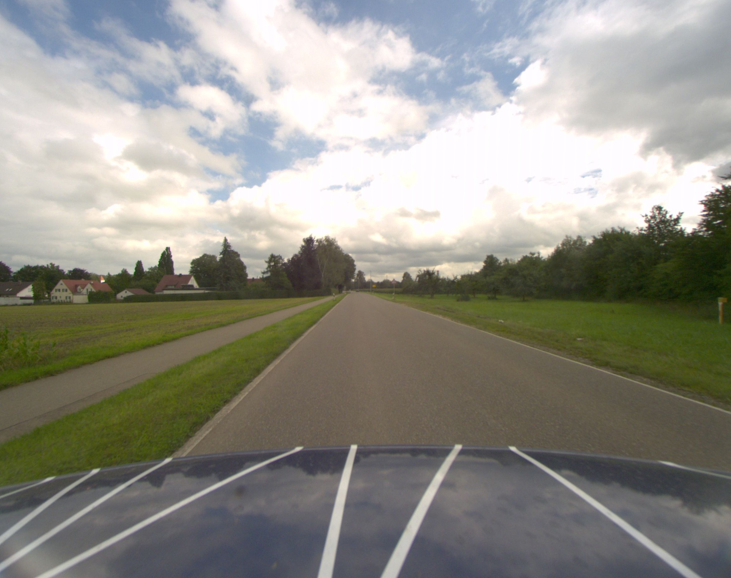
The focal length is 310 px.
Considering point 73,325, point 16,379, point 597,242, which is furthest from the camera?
point 597,242

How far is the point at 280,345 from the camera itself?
8596 mm

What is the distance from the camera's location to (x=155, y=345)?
11168mm

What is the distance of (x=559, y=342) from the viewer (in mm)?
9756

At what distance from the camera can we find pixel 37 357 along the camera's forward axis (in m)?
8.87

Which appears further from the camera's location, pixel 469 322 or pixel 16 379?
pixel 469 322

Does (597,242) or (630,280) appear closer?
(630,280)

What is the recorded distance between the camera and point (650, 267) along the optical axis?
36.1 meters

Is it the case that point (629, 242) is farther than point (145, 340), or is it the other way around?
point (629, 242)

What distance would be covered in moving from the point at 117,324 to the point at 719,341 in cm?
3330

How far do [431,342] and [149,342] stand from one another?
1134 centimetres

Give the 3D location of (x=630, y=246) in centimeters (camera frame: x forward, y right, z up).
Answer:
(3842, 3172, 505)

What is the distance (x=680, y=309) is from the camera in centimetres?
2631

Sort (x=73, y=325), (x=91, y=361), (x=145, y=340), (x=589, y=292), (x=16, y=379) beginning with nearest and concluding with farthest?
(x=16, y=379), (x=91, y=361), (x=145, y=340), (x=73, y=325), (x=589, y=292)

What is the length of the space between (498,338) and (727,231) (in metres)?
20.6

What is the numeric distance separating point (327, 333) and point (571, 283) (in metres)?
62.5

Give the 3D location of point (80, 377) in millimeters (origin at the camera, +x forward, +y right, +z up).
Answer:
(7548, -7257, -2237)

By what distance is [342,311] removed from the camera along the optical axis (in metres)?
21.7

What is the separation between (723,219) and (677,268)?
5729 mm

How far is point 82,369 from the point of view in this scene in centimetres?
813

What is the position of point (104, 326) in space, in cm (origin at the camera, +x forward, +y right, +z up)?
(2265, -1983, -286)

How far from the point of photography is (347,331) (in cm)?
1161

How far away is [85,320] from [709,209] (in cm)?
5427
